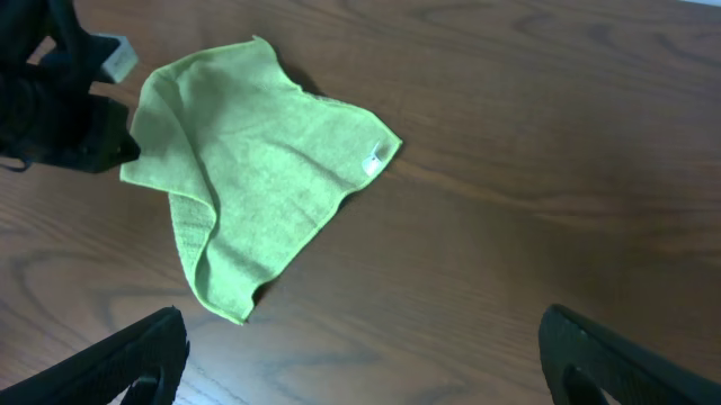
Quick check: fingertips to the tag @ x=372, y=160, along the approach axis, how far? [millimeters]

324 millimeters

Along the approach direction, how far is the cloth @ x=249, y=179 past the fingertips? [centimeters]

31.6 centimeters

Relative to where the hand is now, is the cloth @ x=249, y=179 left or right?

left

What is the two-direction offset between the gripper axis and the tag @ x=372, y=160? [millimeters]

15 millimeters to the right / 59 millimeters down

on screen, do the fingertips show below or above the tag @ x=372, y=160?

below

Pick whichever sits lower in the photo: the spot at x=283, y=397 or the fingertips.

the spot at x=283, y=397

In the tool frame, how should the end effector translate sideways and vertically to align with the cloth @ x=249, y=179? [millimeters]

125 millimeters to the left / 79 millimeters down

